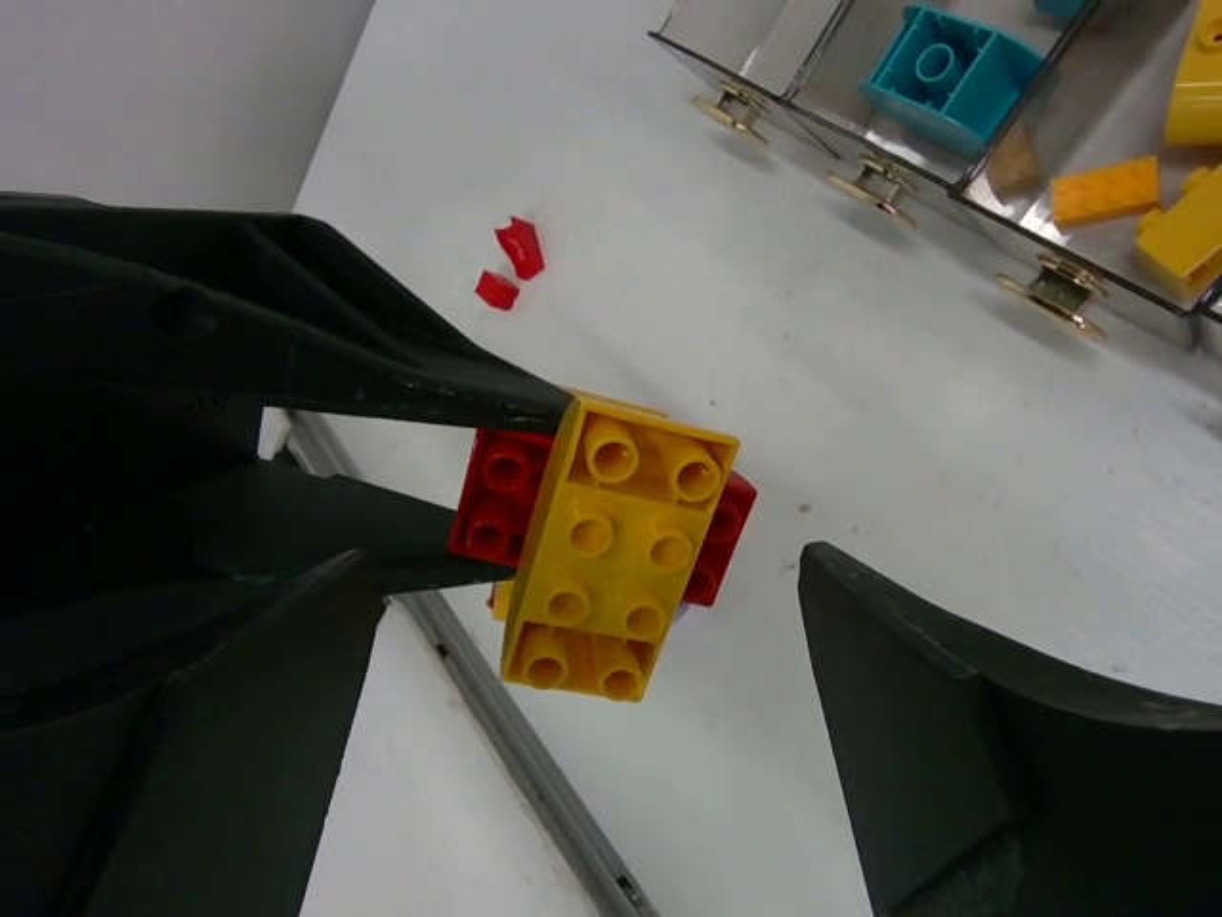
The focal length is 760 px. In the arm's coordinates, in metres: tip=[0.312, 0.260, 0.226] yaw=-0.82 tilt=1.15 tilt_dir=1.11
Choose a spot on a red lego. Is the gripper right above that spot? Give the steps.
Red lego: pixel (715, 572)
Spot straight below the gripper: (588, 561)
Offset right in the picture ~ 0.006 m
Offset up in the picture ~ -0.002 m
Picture right, in the arm's axes = (cos(yaw), sin(yaw)) = (cos(-0.82), sin(-0.82)) = (0.682, -0.731)
Picture up, in the arm's axes = (-sin(yaw), cos(yaw)) = (0.731, 0.682)
Move = offset right * picture right + offset up * picture up = 0.006 * (0.682, -0.731) + (-0.002) * (0.731, 0.682) = (0.003, -0.006) m
Target = tip + move = (0.312, 0.260) + (0.003, -0.006) = (0.315, 0.254) m
Length of the move = sqrt(0.003**2 + (-0.006)**2) = 0.007 m
Lined up (within 0.02 m)? 0.007 < 0.02, so yes
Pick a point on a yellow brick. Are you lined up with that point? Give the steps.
Yellow brick: pixel (634, 478)
Spot straight below the gripper: (588, 561)
Offset right in the picture ~ 0.011 m
Offset up in the picture ~ 0.015 m
Picture right, in the arm's axes = (cos(yaw), sin(yaw)) = (cos(-0.82), sin(-0.82)) = (0.682, -0.731)
Picture up, in the arm's axes = (-sin(yaw), cos(yaw)) = (0.731, 0.682)
Move = offset right * picture right + offset up * picture up = 0.011 * (0.682, -0.731) + 0.015 * (0.731, 0.682) = (0.018, 0.002) m
Target = tip + move = (0.312, 0.260) + (0.018, 0.002) = (0.330, 0.262) m
Length of the move = sqrt(0.018**2 + 0.002**2) = 0.018 m
Lined up (within 0.02 m)? 0.018 < 0.02, so yes
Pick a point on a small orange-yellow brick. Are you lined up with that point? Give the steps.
Small orange-yellow brick: pixel (1096, 195)
Spot straight below the gripper: (588, 561)
Offset right in the picture ~ 0.078 m
Offset up in the picture ~ 0.127 m
Picture right, in the arm's axes = (cos(yaw), sin(yaw)) = (cos(-0.82), sin(-0.82)) = (0.682, -0.731)
Picture up, in the arm's axes = (-sin(yaw), cos(yaw)) = (0.731, 0.682)
Move = offset right * picture right + offset up * picture up = 0.078 * (0.682, -0.731) + 0.127 * (0.731, 0.682) = (0.146, 0.030) m
Target = tip + move = (0.312, 0.260) + (0.146, 0.030) = (0.458, 0.290) m
Length of the move = sqrt(0.146**2 + 0.030**2) = 0.149 m
Lined up (within 0.02 m)? 0.149 >= 0.02, so no
